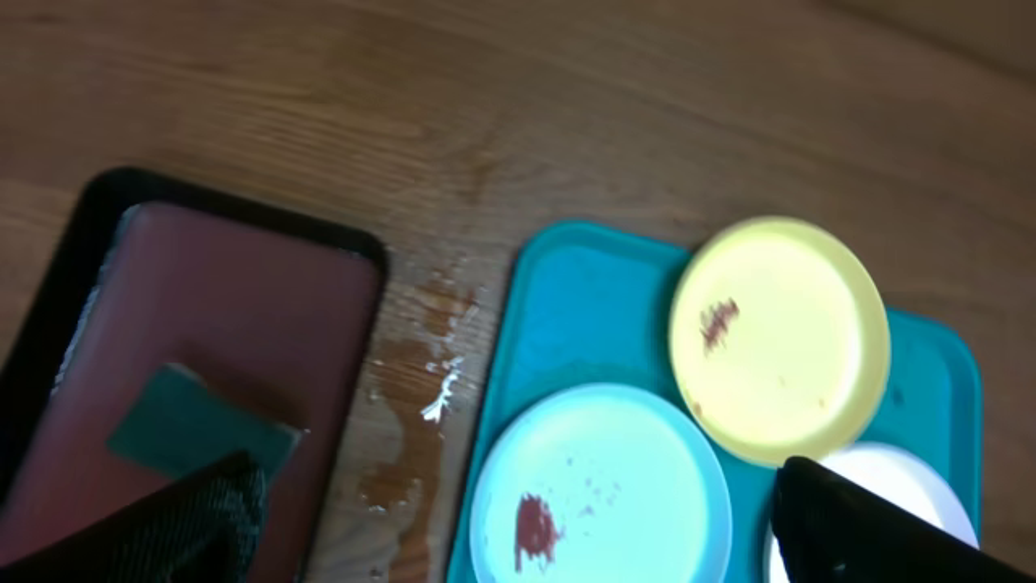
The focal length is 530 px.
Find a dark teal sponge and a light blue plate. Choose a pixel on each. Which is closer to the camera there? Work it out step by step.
Dark teal sponge: at (193, 425), depth ≈ 31.0 cm
Light blue plate: at (599, 496), depth ≈ 37.3 cm
Depths: 31.0 < 37.3
Answer: dark teal sponge
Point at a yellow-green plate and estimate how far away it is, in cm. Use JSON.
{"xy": [782, 339], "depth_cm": 41.5}
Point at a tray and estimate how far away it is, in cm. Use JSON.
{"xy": [565, 308], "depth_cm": 39.4}
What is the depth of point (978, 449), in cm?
43.3
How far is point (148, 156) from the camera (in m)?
0.36
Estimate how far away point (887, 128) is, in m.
0.49
